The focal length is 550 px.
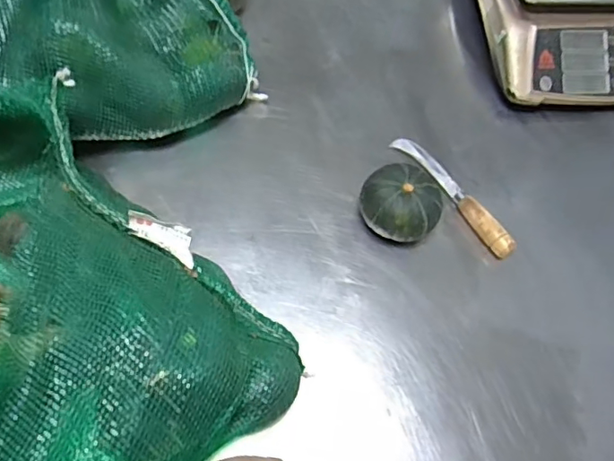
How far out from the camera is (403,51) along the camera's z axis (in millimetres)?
812

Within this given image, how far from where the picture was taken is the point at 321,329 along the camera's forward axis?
599 millimetres

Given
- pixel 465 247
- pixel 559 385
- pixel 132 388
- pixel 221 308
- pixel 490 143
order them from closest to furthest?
pixel 132 388
pixel 221 308
pixel 559 385
pixel 465 247
pixel 490 143

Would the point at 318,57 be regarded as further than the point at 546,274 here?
Yes

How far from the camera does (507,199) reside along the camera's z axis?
70.4cm

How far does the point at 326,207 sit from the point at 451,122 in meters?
0.23

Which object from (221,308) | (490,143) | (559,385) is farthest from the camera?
(490,143)

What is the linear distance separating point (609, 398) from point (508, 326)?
12.8 cm

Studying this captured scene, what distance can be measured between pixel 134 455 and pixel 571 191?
0.60 m

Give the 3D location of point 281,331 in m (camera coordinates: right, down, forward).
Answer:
(-0.024, 0.097, 0.531)

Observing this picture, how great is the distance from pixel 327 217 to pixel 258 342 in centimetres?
21.2

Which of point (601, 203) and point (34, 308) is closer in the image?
point (34, 308)

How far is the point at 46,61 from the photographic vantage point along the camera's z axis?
58.5cm

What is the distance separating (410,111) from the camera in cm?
75.9

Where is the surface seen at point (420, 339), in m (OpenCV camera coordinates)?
(0.124, 0.119, 0.603)

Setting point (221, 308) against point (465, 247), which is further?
point (465, 247)

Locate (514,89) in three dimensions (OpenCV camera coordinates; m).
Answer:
(0.282, -0.192, 0.752)

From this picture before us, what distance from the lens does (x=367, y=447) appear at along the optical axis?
55.7cm

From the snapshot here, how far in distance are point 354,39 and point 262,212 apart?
32.5cm

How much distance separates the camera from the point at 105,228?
0.52 m

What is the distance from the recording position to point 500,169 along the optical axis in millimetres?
723

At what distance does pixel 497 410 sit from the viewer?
1.892 ft

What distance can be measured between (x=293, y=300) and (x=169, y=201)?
0.19 meters
